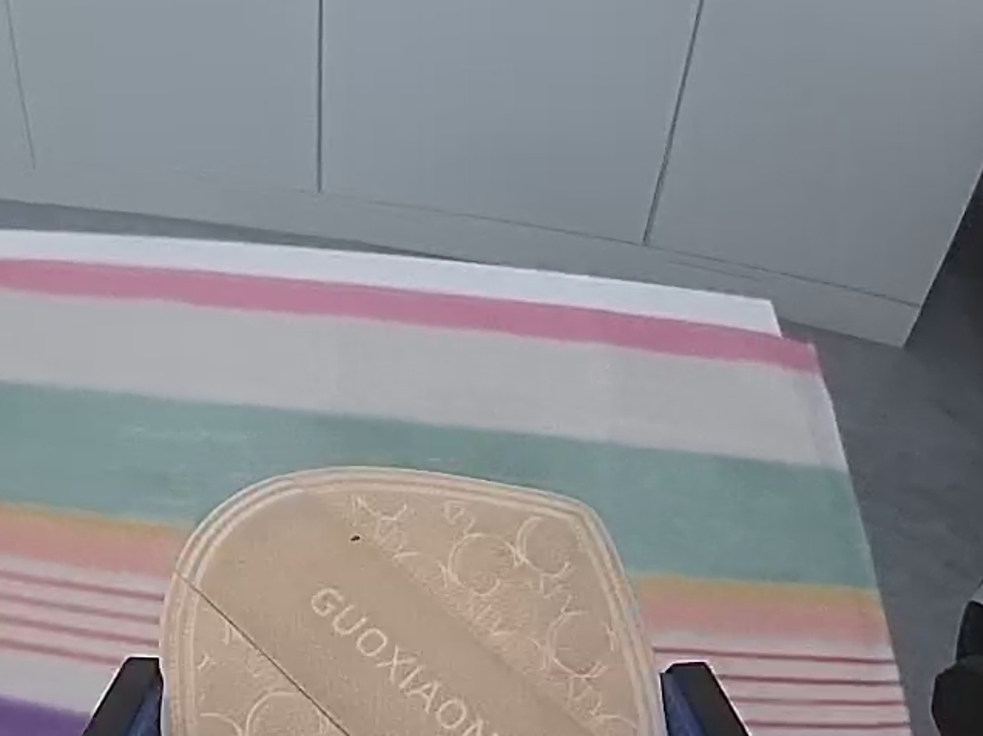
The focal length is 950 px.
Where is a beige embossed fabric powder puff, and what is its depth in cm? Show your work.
Position in the image: (411, 682)
Edges: (162, 719), (659, 688)
Span in the image = √((659 − 162)² + (719 − 688)²) = 498 px
True span ≈ 5.9 cm
Distance from the camera = focal length × true span ÷ span in the image = 950 × 5.9 ÷ 498 = 11.3 cm
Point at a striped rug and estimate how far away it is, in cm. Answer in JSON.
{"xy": [355, 384], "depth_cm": 53.1}
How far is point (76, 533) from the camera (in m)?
0.446
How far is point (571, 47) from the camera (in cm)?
111.4
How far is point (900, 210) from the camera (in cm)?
115.0
